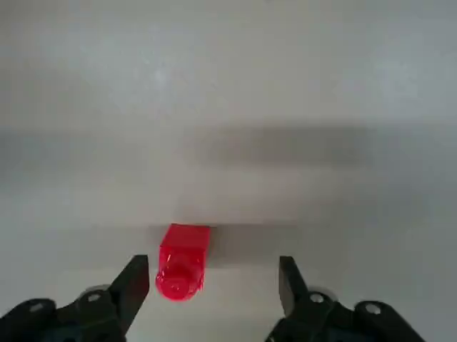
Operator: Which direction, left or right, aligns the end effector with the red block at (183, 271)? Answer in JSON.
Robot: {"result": "left"}
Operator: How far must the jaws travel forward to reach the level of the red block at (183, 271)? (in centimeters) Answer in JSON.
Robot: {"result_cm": 1.1}
